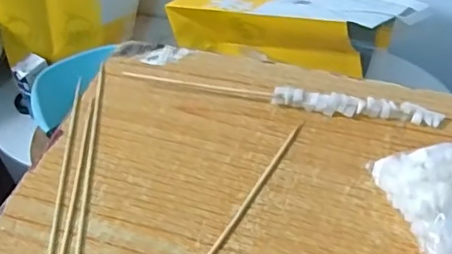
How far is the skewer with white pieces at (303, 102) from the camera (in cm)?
51.2
